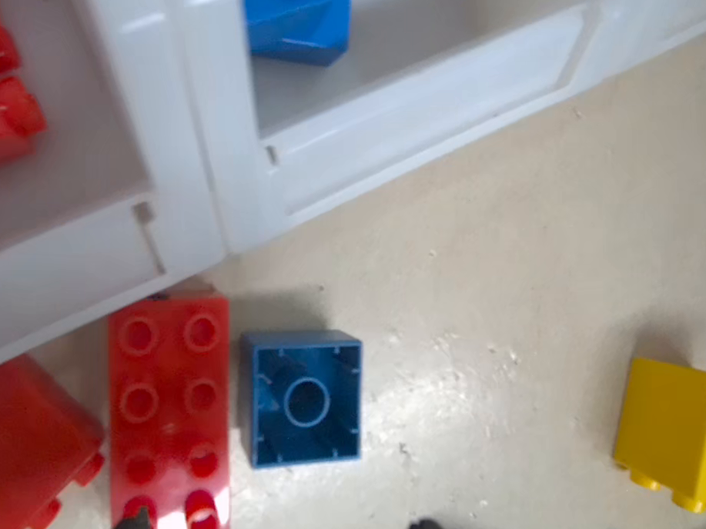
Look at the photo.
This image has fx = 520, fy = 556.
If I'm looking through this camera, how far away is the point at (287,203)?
It's roughly 4.8 inches from the lens.
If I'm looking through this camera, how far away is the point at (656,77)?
It's roughly 8.4 inches from the lens.
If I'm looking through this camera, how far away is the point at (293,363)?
It's roughly 5.9 inches from the lens.
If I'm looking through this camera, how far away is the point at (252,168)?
It's roughly 4.2 inches from the lens.
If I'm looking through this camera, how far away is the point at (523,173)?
It's roughly 7.6 inches from the lens.
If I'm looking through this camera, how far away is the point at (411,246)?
It's roughly 7.1 inches from the lens.
